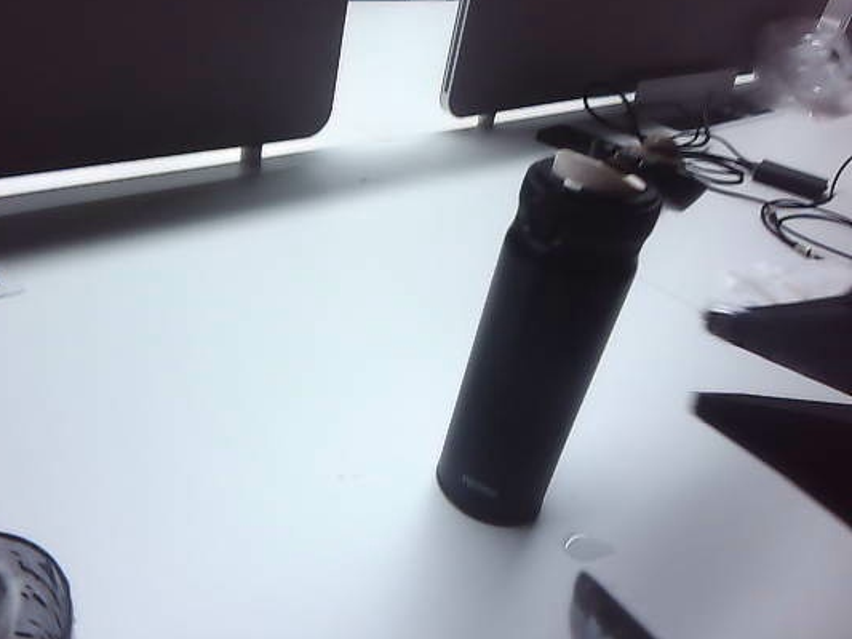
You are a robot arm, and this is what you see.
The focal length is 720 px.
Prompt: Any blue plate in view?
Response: no

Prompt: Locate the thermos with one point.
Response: (541, 358)

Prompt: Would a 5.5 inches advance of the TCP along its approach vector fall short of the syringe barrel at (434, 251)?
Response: no syringe barrel in this image

